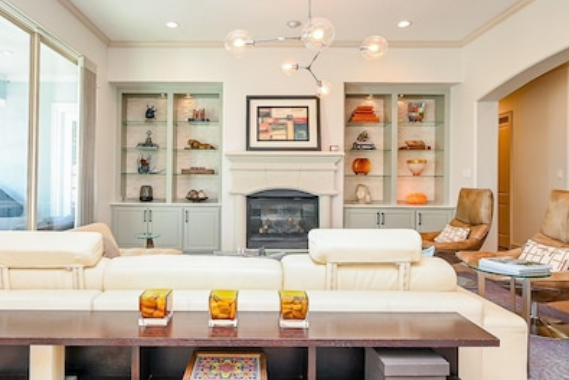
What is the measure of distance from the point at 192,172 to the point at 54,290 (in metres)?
4.28

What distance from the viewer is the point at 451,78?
19.3 ft

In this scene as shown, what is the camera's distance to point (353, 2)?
14.2 ft

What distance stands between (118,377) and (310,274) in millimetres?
879

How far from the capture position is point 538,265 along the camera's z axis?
273 cm

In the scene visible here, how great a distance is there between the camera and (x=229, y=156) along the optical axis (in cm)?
548

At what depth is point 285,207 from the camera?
5810 millimetres

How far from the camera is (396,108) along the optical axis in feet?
19.9

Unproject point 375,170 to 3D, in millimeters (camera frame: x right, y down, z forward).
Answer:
(1341, -300, 6266)

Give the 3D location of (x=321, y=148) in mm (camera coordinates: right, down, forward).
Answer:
(501, -584, 5768)

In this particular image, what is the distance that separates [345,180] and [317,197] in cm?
67

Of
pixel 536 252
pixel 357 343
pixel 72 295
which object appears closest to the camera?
pixel 357 343

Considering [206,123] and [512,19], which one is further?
[206,123]

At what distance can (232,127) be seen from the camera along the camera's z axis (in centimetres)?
567

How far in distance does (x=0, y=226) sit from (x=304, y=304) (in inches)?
132

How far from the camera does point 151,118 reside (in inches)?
234

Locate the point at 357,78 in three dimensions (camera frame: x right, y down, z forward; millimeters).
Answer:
(1002, -1572, 5762)

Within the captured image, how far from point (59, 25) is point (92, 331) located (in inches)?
159

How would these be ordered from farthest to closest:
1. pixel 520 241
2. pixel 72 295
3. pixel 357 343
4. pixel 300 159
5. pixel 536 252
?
1. pixel 520 241
2. pixel 300 159
3. pixel 536 252
4. pixel 72 295
5. pixel 357 343

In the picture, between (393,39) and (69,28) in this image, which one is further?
(393,39)

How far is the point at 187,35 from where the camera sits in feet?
17.1

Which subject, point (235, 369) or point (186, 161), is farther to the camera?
point (186, 161)

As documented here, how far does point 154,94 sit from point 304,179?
2.66 metres
